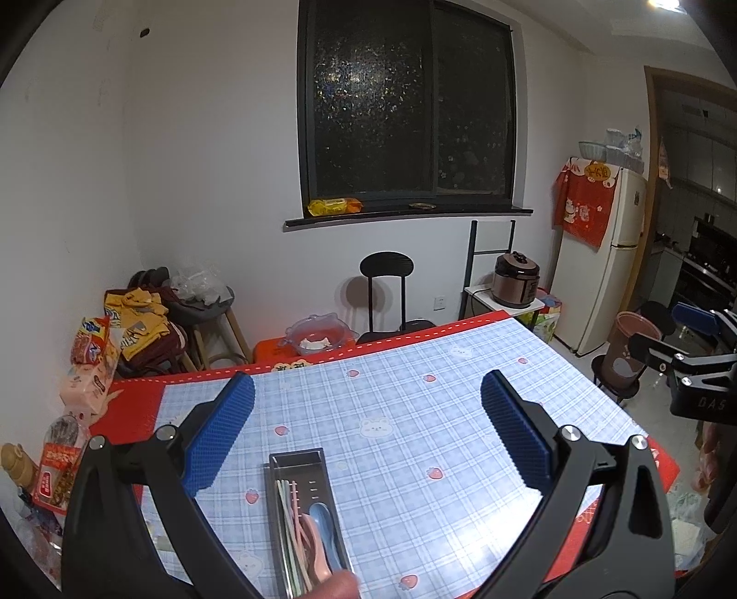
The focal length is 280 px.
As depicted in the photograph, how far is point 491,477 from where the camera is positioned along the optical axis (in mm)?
395

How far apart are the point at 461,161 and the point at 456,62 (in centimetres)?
64.8

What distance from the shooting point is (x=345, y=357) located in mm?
712

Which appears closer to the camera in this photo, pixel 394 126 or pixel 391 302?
pixel 394 126

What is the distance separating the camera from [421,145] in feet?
4.59

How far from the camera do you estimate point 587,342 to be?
1569 millimetres

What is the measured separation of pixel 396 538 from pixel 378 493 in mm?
90

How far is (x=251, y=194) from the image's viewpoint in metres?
1.14

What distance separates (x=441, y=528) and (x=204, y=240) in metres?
1.35

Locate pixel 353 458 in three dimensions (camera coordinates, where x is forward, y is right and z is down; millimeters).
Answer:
(455, -27, 294)

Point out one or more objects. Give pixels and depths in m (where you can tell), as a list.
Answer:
- black chair (387, 290): 1.551 m
- fridge (599, 258): 1.383 m
- checked tablecloth (415, 406): 0.565 m
- pink spoon (313, 542)
- rice cooker (516, 279): 1.387 m

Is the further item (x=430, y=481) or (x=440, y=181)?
(x=440, y=181)

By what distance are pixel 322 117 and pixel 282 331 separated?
112.0cm

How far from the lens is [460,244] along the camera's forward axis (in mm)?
1612

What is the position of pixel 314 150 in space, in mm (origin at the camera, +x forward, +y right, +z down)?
(1236, -263, -707)

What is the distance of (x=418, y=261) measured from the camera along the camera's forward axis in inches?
61.87

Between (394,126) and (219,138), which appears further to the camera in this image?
(394,126)

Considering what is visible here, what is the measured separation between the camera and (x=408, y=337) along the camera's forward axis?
0.78 m
